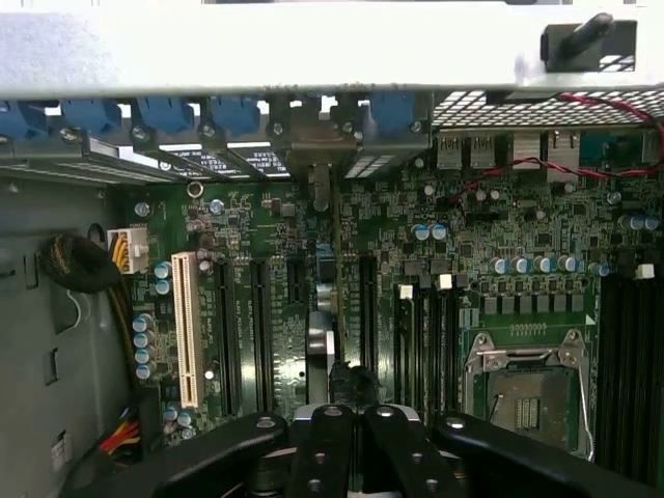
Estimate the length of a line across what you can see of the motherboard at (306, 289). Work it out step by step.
Actual size ≈ 27.5 cm
Edges: (131, 284), (601, 300)
Apparent size = sqrt((601 - 131)^2 + (300 - 284)^2) = 470 px
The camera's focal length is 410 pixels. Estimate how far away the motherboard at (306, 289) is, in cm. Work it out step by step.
Distance from the camera = focal length * actual size / apparent size = 410 * 27.5 / 470 = 24.0 cm
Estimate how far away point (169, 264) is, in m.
0.229
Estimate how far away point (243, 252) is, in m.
0.232
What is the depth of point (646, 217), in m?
0.231
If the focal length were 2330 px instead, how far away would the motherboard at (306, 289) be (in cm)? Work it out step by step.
Distance from the camera = focal length * actual size / apparent size = 2330 * 27.5 / 470 = 136.3 cm
